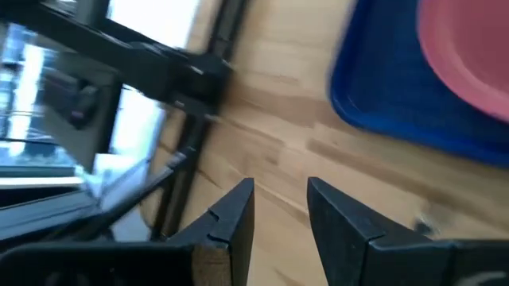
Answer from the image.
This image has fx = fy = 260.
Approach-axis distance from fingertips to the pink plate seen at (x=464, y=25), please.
20.9 cm
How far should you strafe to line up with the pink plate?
right by 21.0 cm
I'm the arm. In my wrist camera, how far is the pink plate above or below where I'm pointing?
up by 7.8 cm
